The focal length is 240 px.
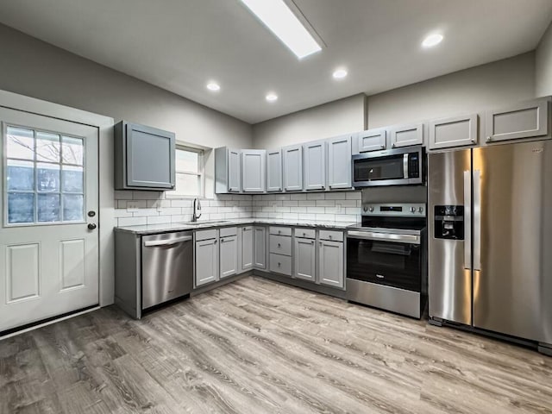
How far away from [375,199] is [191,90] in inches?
122

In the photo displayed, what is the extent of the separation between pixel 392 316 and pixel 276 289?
1572 millimetres

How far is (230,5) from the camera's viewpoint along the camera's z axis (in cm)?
203

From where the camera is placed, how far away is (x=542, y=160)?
205cm

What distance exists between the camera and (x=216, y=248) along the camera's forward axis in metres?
3.56

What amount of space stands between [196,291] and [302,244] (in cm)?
163

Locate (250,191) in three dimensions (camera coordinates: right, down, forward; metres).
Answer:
(-0.46, -0.27, 4.38)

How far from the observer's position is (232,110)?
4.36m

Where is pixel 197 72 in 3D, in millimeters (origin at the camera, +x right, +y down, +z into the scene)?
(-984, -1702, 3076)

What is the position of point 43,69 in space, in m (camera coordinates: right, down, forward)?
(-2.40, -1.42, 2.52)

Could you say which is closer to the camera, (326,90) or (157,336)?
(157,336)

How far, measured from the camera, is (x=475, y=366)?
1891 millimetres

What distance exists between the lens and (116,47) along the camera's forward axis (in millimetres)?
2584

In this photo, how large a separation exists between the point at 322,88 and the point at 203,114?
78.5 inches

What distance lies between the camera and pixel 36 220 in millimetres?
2463

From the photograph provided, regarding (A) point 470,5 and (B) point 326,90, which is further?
(B) point 326,90

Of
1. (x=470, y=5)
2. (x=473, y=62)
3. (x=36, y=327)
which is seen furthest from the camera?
(x=473, y=62)

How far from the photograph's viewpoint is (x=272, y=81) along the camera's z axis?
131 inches

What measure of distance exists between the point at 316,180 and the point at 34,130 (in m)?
3.35

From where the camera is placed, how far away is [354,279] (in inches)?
120

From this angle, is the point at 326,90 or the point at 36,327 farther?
the point at 326,90

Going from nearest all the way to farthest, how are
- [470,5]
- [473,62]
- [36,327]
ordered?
[470,5] < [36,327] < [473,62]

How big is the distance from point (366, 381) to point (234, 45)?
3222mm
